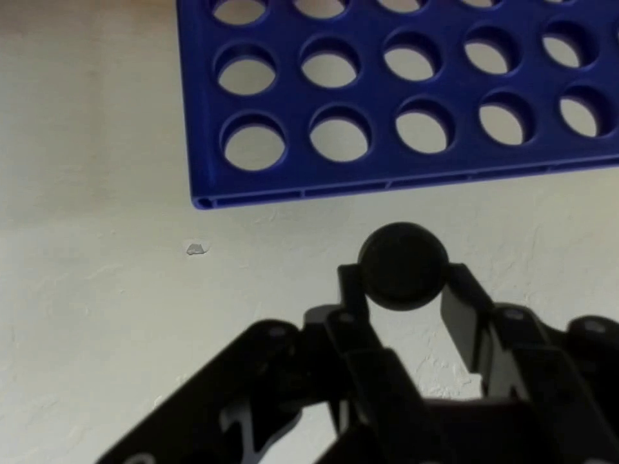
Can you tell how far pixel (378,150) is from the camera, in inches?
7.3 inches.
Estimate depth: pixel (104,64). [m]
0.383 meters.
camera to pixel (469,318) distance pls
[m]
0.138 meters.
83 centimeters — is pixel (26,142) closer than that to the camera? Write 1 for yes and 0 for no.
1
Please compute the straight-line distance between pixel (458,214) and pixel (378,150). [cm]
23.0 centimeters.
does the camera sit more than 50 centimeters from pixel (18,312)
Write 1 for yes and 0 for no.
0
